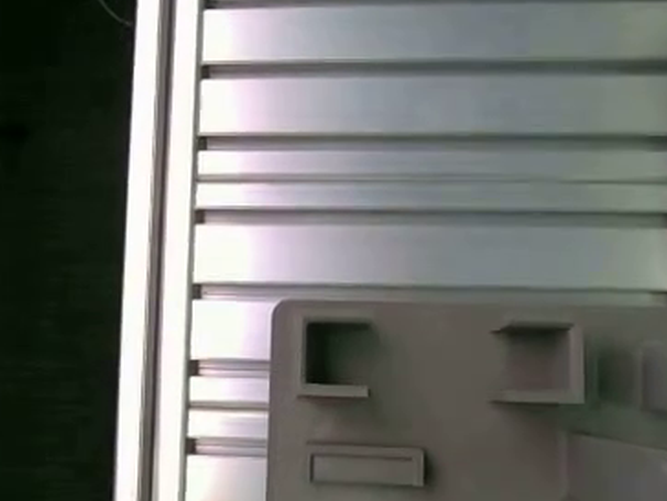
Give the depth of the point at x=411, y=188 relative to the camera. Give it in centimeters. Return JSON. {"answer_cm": 39.6}
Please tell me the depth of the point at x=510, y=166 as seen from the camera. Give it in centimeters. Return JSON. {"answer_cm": 39.7}
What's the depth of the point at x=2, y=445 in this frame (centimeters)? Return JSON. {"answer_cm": 120.4}
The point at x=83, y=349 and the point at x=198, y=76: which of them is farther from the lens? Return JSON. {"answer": "point at x=83, y=349"}
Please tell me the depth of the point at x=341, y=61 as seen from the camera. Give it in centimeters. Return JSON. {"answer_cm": 40.9}
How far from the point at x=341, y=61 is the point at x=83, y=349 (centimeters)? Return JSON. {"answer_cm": 97.9}
